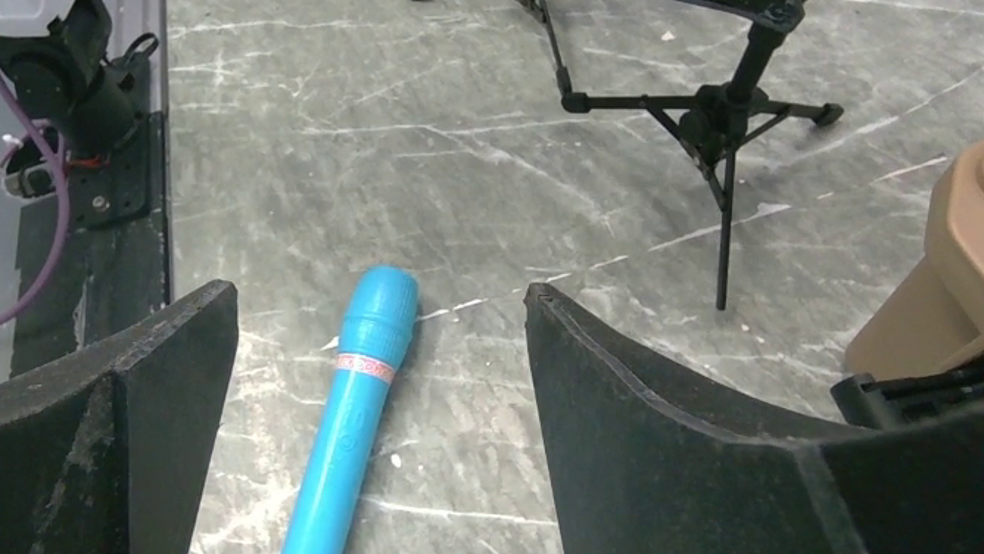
Input: left or right for the microphone at (x=376, y=333)
[A] right
[B] left
Output: B
Input: How far away from the viewer does the microphone at (x=376, y=333) sit?
[A] 0.196m
[B] 0.099m
[C] 0.388m
Output: C
